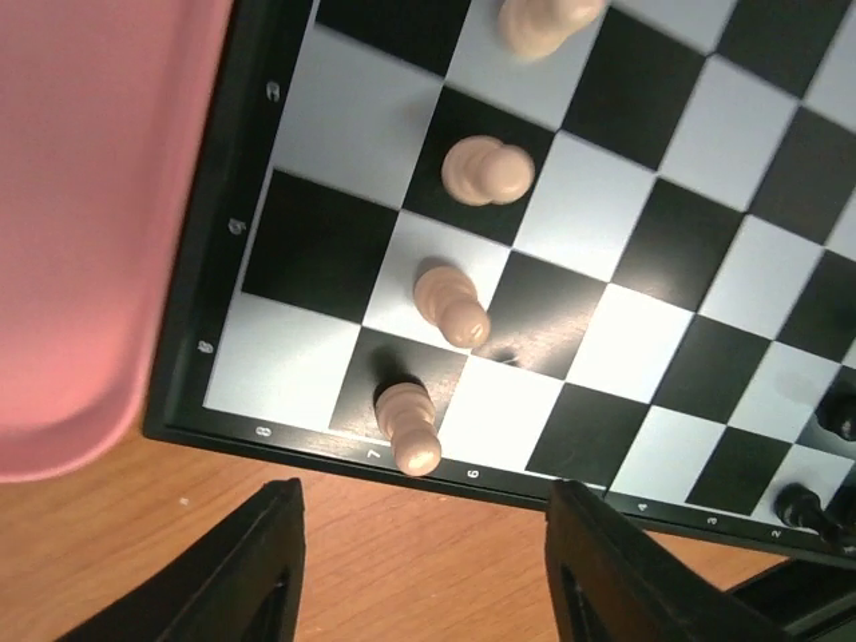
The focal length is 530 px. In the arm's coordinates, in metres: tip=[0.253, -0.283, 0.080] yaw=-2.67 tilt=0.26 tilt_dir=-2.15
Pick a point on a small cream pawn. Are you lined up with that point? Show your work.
Small cream pawn: at (405, 407)
Where the gripper would land: (393, 419)
Error right in the image ≈ 0.005 m
Error up in the image ≈ 0.000 m
Image right, in the arm's axes = (cos(yaw), sin(yaw)) = (cos(-2.67), sin(-2.67)) = (-0.891, -0.454)
Image up, in the arm's axes = (-sin(yaw), cos(yaw)) = (0.454, -0.891)
Move = error right * image right + error up * image up = 0.005 * (-0.891, -0.454) + 0.000 * (0.454, -0.891) = (-0.004, -0.002) m
Goal = tip + move = (0.253, -0.283) + (-0.004, -0.002) = (0.249, -0.285) m
Distance to move = sqrt((-0.004)^2 + (-0.002)^2) = 0.004 m
Lined up (within 0.02 m)? 0.004 < 0.02, so yes
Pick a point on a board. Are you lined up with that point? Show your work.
Board: at (666, 284)
Where the gripper would land: (393, 419)
Error right in the image ≈ 0.083 m
Error up in the image ≈ 0.027 m
Image right, in the arm's axes = (cos(yaw), sin(yaw)) = (cos(-2.67), sin(-2.67)) = (-0.891, -0.454)
Image up, in the arm's axes = (-sin(yaw), cos(yaw)) = (0.454, -0.891)
Move = error right * image right + error up * image up = 0.083 * (-0.891, -0.454) + 0.027 * (0.454, -0.891) = (-0.062, -0.062) m
Goal = tip + move = (0.253, -0.283) + (-0.062, -0.062) = (0.191, -0.345) m
Distance to move = sqrt((-0.062)^2 + (-0.062)^2) = 0.088 m
Lined up (within 0.02 m)? 0.088 >= 0.02, so no
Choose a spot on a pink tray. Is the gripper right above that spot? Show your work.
Pink tray: at (104, 79)
Where the gripper would land: (393, 419)
Error right in the image ≈ -0.061 m
Error up in the image ≈ 0.079 m
Image right, in the arm's axes = (cos(yaw), sin(yaw)) = (cos(-2.67), sin(-2.67)) = (-0.891, -0.454)
Image up, in the arm's axes = (-sin(yaw), cos(yaw)) = (0.454, -0.891)
Move = error right * image right + error up * image up = -0.061 * (-0.891, -0.454) + 0.079 * (0.454, -0.891) = (0.090, -0.043) m
Goal = tip + move = (0.253, -0.283) + (0.090, -0.043) = (0.343, -0.326) m
Distance to move = sqrt(0.090^2 + (-0.043)^2) = 0.100 m
Lined up (within 0.02 m)? 0.100 >= 0.02, so no
